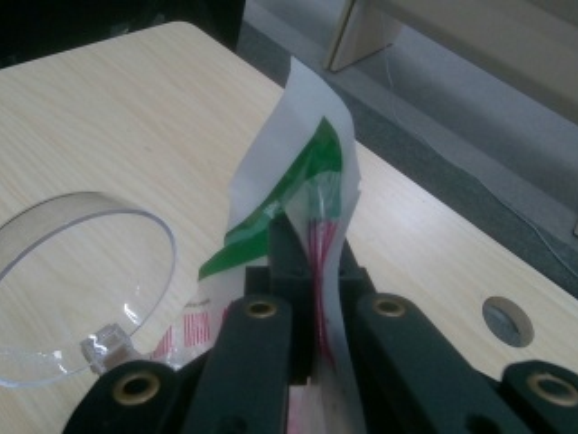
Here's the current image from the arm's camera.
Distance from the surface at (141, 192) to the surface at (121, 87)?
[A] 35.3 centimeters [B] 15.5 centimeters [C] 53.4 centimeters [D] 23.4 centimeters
[B]
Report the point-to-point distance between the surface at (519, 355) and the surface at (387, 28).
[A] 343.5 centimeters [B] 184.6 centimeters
[B]
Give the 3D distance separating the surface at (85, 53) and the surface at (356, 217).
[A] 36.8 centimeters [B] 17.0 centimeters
[A]
